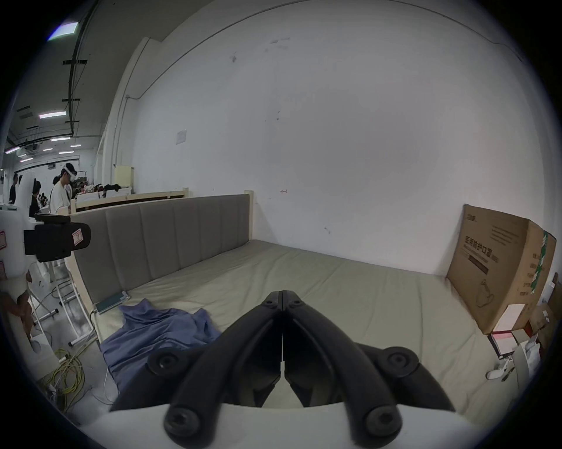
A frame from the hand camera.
In camera coordinates, point 301,207 has a depth of 43.4 inches.
Measured from the camera, point 182,195 is 58.5 inches away.
Point 234,274 sits 29.4 inches from the camera.
